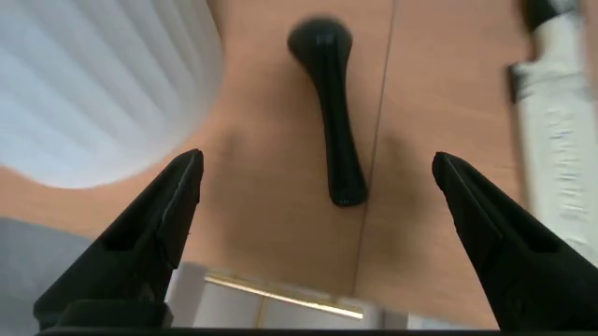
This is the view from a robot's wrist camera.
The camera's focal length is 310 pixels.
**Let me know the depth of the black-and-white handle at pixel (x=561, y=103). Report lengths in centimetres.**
20.5 cm

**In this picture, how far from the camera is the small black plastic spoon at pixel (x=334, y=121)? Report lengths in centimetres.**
20.0 cm

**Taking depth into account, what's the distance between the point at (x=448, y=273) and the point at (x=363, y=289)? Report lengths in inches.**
1.8 in

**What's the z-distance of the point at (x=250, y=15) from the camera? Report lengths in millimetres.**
244 mm

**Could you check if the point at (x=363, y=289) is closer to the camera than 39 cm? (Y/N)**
Y

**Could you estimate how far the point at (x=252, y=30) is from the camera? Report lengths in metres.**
0.238 m

